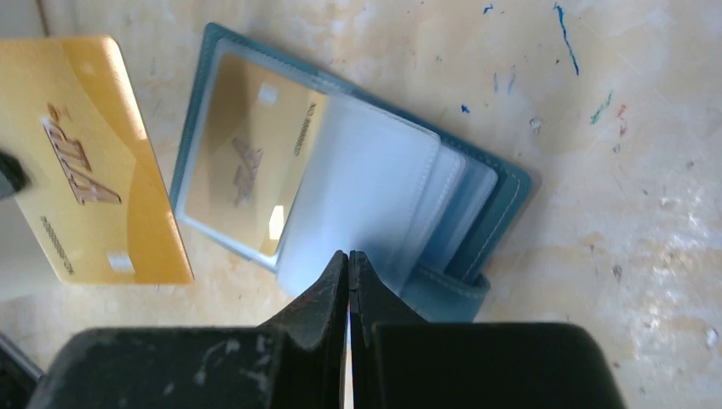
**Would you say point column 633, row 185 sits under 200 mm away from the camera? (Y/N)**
Y

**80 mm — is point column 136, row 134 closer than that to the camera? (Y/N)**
N

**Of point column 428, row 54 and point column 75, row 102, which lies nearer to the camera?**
point column 75, row 102

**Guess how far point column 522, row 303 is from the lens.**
139 mm

